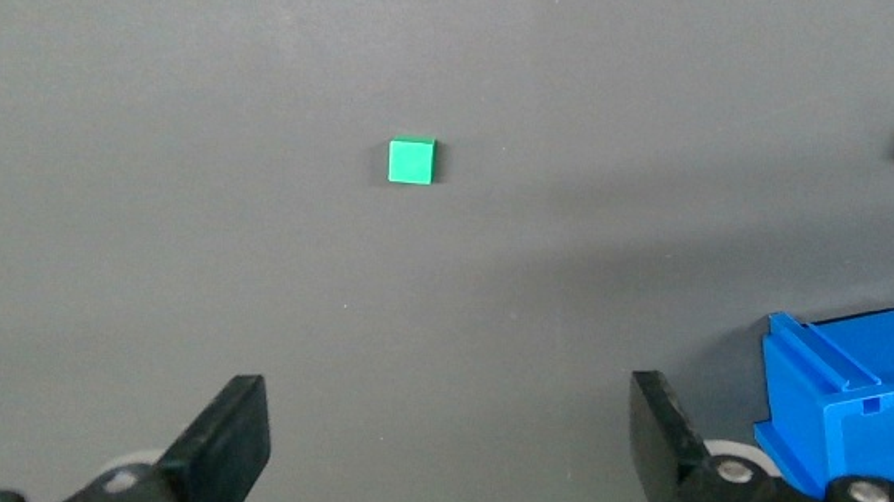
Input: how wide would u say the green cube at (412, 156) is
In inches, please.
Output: 1.5 in.
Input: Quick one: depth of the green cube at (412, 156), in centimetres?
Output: 53.0 cm.
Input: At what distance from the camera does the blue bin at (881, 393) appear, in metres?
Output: 0.450 m.
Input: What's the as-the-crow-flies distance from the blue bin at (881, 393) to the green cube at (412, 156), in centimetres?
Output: 40.2 cm.
